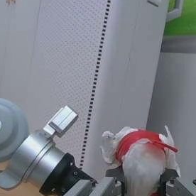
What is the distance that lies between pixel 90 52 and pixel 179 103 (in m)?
0.542

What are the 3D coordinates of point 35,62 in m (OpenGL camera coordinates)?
(-0.285, 0.161, -1.339)

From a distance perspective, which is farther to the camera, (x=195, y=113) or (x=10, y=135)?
(x=195, y=113)

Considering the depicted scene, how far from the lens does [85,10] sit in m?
1.045

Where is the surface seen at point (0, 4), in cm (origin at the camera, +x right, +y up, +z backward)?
(-61.8, 60.0, -187.6)

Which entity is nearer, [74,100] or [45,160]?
[45,160]

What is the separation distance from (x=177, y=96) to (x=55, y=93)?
57.2 cm

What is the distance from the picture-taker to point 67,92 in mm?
1090

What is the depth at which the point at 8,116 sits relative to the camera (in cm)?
38.7

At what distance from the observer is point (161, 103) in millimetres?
1386

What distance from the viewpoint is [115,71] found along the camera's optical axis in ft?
3.212

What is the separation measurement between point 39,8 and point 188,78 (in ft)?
2.619

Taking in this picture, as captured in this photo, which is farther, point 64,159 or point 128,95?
point 128,95

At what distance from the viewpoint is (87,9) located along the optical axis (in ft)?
3.403

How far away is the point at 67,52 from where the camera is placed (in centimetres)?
112.0

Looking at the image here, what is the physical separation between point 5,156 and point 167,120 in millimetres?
1066

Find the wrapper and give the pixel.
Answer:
(141,155)

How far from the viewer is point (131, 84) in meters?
1.037
